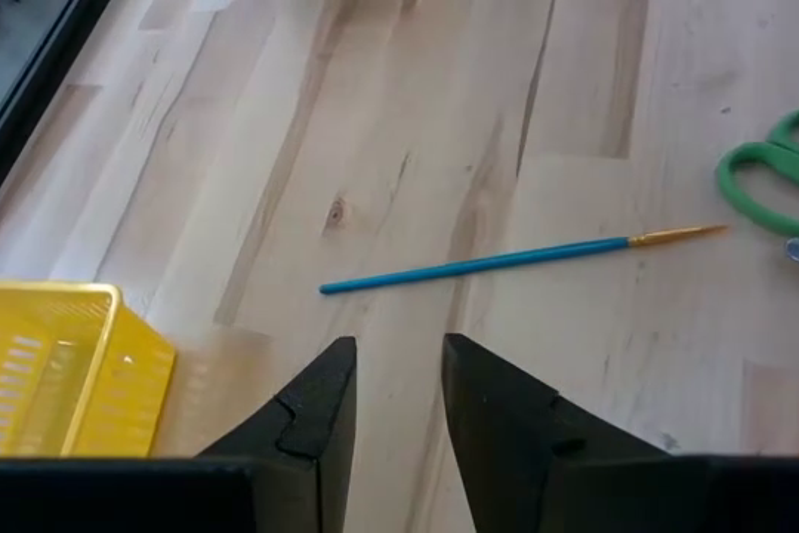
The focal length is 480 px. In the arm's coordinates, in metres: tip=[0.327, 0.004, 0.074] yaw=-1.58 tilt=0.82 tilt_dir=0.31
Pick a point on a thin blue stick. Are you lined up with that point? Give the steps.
Thin blue stick: at (595, 246)
Where the gripper would land, going straight down: (454, 409)
Offset right in the image ≈ 0.062 m
Offset up in the image ≈ 0.062 m
Image right, in the arm's axes = (cos(yaw), sin(yaw)) = (cos(-1.58), sin(-1.58)) = (-0.009, -1.000)
Image up, in the arm's axes = (-sin(yaw), cos(yaw)) = (1.000, -0.009)
Move = offset right × image right + offset up × image up = 0.062 × (-0.009, -1.000) + 0.062 × (1.000, -0.009) = (0.061, -0.063) m
New position = tip + move = (0.327, 0.004) + (0.061, -0.063) = (0.388, -0.059) m
Distance to move = √(0.061² + (-0.063)²) = 0.088 m
Lined up (within 0.02 m)? 0.088 ≥ 0.02, so no
